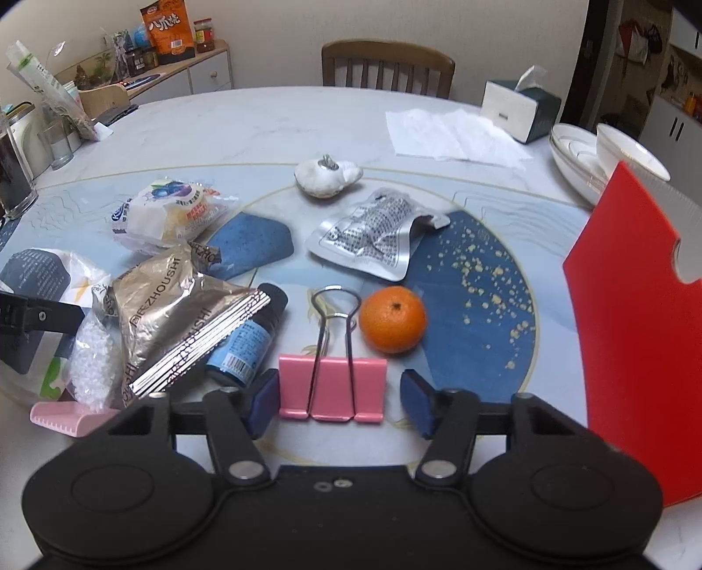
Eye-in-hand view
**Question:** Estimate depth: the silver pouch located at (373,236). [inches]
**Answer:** 9 inches

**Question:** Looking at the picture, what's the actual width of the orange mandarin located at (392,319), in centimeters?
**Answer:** 4 centimeters

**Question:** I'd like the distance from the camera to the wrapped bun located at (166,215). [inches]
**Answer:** 8 inches

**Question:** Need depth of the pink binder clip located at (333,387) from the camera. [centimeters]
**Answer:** 15 centimeters

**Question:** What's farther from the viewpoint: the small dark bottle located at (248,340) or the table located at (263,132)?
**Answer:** the table

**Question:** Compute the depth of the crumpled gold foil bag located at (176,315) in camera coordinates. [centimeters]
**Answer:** 15 centimeters

